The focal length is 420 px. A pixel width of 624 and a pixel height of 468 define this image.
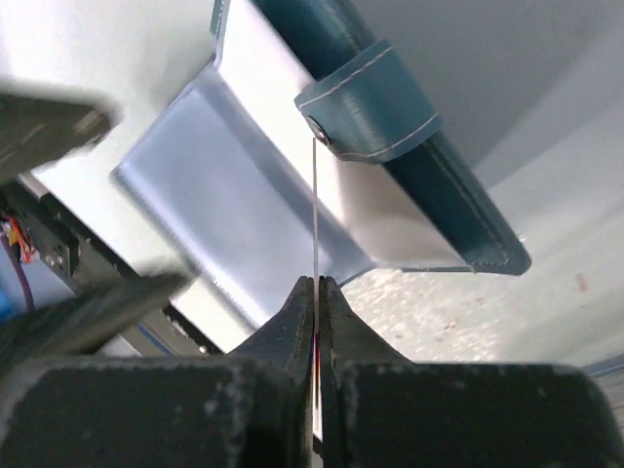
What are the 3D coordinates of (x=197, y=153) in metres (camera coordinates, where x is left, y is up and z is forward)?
(0.045, 0.032, 0.167)

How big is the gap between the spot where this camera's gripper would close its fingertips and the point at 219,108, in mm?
72

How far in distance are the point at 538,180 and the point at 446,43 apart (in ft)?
0.154

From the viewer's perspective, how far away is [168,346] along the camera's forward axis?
364 mm

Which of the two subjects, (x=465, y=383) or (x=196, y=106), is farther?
(x=196, y=106)

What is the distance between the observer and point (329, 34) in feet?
0.310

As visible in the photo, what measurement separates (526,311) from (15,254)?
45.0 centimetres

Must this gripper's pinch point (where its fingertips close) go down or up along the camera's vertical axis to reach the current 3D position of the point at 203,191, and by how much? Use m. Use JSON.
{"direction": "up", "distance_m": 0.036}

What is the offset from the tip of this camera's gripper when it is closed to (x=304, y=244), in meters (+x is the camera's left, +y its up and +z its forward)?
(0.005, 0.014, 0.020)

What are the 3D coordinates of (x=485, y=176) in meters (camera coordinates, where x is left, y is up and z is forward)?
(-0.053, 0.017, 0.127)

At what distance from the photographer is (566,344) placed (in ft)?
0.477

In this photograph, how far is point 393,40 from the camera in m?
0.119

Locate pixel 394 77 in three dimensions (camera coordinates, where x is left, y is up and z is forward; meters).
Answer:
(-0.016, 0.031, 0.083)

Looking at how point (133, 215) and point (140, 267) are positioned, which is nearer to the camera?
point (133, 215)

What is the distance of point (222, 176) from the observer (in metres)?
0.169

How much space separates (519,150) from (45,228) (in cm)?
35.4

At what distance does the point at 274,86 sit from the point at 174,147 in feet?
0.221

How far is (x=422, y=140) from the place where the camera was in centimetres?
8.5

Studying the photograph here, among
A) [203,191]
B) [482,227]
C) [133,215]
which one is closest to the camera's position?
[482,227]

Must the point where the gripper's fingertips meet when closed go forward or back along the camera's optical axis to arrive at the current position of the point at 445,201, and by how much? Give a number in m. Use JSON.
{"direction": "back", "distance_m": 0.056}

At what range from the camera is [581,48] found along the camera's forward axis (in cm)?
9.7

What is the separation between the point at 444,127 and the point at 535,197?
34mm

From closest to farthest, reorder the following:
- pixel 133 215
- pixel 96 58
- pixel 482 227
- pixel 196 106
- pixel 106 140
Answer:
pixel 482 227 < pixel 196 106 < pixel 96 58 < pixel 106 140 < pixel 133 215

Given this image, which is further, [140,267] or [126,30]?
[140,267]

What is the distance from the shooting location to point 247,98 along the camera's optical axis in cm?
14.2

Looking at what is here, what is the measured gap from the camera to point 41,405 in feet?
0.107

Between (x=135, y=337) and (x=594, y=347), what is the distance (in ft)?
1.220
